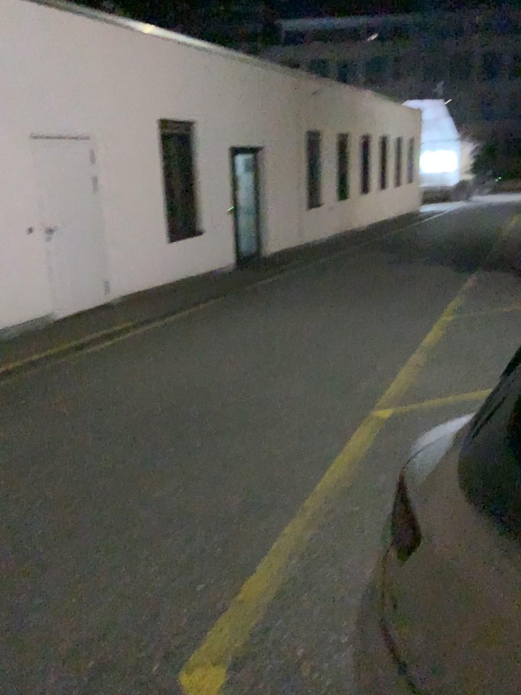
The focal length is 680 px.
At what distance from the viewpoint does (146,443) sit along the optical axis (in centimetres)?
431

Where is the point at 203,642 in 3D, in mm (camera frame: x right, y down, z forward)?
(-200, 1030, 2347)

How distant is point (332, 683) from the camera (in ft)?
6.92

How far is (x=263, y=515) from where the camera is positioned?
3259 mm

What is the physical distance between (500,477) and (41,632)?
1.95 meters

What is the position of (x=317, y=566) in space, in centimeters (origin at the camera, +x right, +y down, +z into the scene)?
(24, 91, 280)

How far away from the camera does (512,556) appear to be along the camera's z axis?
0.98 metres

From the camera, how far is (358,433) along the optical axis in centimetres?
432

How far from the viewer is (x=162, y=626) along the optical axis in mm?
2443

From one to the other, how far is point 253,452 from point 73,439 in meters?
1.21

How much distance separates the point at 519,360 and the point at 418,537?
16.0 inches

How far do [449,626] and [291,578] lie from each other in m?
1.75

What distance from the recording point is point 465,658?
977mm

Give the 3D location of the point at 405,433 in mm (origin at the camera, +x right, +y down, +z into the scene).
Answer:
(913, 543, 4228)

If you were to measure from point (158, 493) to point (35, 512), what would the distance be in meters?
0.61

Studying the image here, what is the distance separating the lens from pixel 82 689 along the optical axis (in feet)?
7.06

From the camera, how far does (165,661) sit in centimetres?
226
